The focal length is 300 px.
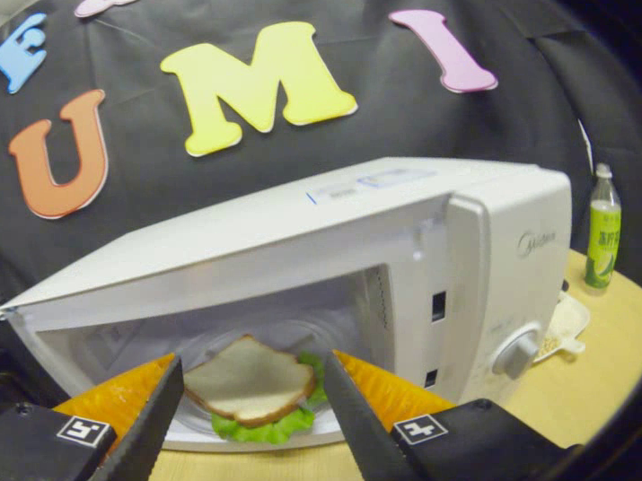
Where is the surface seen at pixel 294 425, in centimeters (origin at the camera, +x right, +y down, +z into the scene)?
(-1.1, 19.7, 22.1)

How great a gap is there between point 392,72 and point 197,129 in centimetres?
44.2

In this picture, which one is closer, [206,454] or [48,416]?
[48,416]

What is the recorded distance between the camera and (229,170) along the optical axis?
0.524 meters

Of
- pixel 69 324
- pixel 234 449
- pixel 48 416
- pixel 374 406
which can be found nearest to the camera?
pixel 48 416

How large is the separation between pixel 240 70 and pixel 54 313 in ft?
1.925

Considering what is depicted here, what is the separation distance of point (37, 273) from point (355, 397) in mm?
715

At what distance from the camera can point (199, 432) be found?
8.70 inches

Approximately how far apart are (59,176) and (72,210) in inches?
3.84

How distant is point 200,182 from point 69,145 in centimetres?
32.7

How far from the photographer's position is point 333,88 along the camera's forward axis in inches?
20.33

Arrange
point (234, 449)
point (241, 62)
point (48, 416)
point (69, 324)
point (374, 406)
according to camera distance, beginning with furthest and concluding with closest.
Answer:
point (241, 62) > point (234, 449) > point (69, 324) > point (374, 406) > point (48, 416)

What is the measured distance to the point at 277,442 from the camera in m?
0.207

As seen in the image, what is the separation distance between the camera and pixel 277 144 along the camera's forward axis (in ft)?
1.731

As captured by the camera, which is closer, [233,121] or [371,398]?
[371,398]

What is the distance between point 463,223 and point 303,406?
0.775 ft

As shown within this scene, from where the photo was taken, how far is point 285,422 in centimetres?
22.3

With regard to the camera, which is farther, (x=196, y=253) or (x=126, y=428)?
(x=196, y=253)

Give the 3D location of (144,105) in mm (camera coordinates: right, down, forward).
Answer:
(-344, -331, 456)

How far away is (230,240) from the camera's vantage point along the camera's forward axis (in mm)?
152

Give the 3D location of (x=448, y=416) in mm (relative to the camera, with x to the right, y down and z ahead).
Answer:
(50, 66, 75)

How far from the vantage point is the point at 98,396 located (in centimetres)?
7.3

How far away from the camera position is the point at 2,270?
33.7cm
